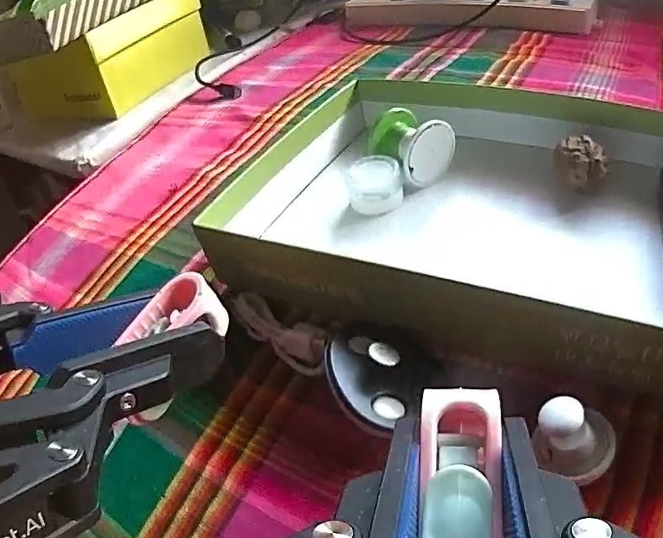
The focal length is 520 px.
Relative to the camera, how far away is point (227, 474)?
0.168 meters

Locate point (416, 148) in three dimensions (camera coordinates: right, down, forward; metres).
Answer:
(0.039, -0.058, 0.240)

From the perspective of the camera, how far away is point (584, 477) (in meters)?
0.122

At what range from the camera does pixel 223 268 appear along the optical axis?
0.743 ft

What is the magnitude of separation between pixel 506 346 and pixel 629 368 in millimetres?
42

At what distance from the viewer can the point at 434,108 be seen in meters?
0.281

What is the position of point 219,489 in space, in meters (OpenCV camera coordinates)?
(-0.042, 0.074, 0.165)

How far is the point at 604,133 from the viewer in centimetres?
23.2

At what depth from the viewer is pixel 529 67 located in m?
0.345

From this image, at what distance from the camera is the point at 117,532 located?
0.161m

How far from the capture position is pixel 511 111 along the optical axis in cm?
25.6

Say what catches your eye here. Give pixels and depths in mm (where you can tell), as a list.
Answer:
- pale cord (281, 329)
- black oval disc (373, 375): 160 mm
- white knob (571, 426): 118 mm

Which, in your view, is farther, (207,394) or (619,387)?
(207,394)

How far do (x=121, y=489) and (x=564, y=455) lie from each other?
15.9 cm

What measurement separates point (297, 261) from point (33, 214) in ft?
3.214

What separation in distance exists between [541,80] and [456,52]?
0.097 meters

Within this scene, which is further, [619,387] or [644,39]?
[644,39]

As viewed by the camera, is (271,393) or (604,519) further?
(271,393)
